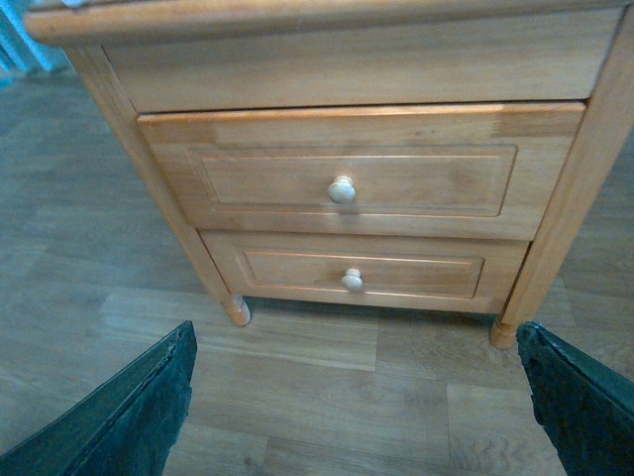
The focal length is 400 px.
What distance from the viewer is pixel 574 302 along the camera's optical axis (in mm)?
636

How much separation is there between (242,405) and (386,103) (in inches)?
18.83

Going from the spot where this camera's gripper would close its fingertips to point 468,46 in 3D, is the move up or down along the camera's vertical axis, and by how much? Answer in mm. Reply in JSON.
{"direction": "up", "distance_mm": 158}

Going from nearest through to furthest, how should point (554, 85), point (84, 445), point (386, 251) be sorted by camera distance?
point (84, 445) → point (554, 85) → point (386, 251)

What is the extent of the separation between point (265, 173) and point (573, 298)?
1.833 ft

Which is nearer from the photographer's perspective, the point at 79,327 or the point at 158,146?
the point at 158,146

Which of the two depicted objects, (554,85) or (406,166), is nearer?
(554,85)

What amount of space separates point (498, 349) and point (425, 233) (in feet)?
0.968

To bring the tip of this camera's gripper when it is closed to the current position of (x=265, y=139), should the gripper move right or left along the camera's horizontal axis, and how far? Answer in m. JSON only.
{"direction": "left", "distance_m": 0.054}

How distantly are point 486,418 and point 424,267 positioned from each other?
24.5 centimetres

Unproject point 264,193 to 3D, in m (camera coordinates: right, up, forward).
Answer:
(-0.054, 0.050, 0.407)

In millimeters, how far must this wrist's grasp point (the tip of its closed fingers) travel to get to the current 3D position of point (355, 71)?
249

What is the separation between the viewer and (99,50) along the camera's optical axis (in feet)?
1.041

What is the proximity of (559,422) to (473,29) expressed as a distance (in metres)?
0.259

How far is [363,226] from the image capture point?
0.417 meters

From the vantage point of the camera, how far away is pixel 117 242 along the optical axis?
870mm

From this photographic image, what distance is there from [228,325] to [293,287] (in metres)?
0.201

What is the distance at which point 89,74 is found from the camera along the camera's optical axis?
33.8 cm

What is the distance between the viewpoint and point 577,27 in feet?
0.820

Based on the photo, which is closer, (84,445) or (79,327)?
(84,445)

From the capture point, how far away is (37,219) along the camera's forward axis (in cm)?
96.0

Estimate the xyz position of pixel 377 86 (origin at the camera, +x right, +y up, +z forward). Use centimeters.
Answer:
(4.6, 12.0, 30.3)

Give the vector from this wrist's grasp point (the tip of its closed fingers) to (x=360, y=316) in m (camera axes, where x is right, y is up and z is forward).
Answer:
(0.063, -0.101, 0.559)

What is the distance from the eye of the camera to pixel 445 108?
0.307 metres

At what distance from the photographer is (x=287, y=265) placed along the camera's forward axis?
0.505 meters

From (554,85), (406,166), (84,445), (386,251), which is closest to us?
(84,445)

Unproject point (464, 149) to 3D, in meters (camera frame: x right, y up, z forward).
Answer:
(0.122, 0.078, 0.327)
